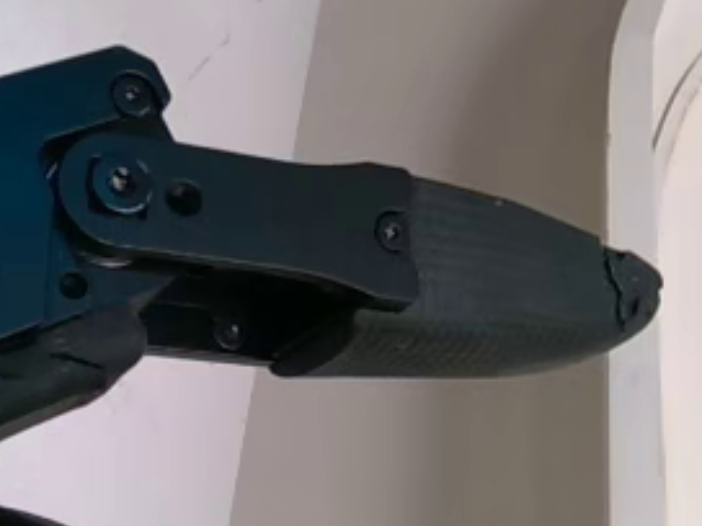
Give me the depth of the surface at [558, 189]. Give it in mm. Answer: It's 1080 millimetres away.
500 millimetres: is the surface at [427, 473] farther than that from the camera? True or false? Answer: true
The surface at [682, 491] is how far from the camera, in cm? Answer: It's 92.9 centimetres away.
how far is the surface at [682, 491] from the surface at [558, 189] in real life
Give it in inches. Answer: Close to 12.7 inches.
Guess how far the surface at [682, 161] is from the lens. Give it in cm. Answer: The surface at [682, 161] sits about 111.6 centimetres away.
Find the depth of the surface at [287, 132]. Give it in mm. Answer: I'd estimate 903 millimetres.
